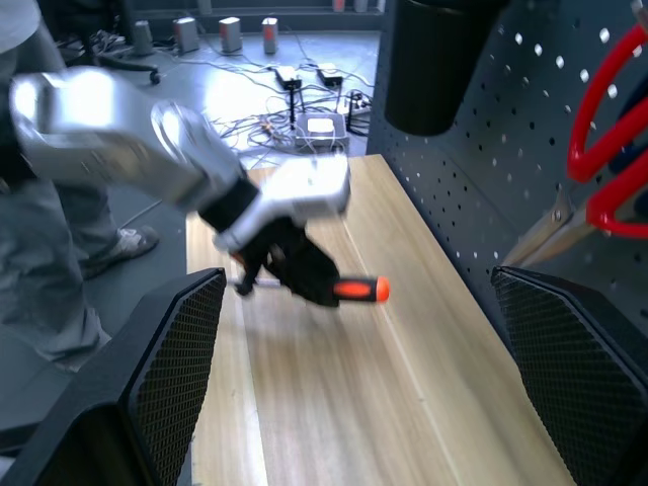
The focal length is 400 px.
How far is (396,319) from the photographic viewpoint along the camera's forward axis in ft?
1.31

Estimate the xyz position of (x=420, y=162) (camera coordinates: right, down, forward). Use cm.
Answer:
(13.0, -10.2, 50.9)

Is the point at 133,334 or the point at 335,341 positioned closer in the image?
the point at 133,334

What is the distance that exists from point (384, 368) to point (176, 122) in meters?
0.26

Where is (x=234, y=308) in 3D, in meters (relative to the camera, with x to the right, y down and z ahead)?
(-0.086, 0.067, 0.406)

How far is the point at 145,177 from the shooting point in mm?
261

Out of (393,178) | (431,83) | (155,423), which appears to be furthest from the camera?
(393,178)

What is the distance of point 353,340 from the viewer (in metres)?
0.38

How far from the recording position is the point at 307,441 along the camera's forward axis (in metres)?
0.31

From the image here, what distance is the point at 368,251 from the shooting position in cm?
46.9

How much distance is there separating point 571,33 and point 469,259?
0.750ft

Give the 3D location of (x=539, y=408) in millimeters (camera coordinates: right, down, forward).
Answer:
(47, 35, 85)

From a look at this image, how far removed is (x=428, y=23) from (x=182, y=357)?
0.879 feet

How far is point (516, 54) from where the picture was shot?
30.7cm

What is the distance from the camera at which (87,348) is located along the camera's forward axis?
1.09 meters

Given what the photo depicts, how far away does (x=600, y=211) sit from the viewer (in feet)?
0.61

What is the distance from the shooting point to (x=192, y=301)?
81 mm

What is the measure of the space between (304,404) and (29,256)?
83.7 centimetres

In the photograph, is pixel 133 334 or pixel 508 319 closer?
pixel 133 334

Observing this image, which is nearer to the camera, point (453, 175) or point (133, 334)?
point (133, 334)

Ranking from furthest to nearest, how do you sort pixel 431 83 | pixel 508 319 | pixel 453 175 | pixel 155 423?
1. pixel 453 175
2. pixel 431 83
3. pixel 508 319
4. pixel 155 423

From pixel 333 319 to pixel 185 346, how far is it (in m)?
0.33

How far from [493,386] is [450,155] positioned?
237 mm
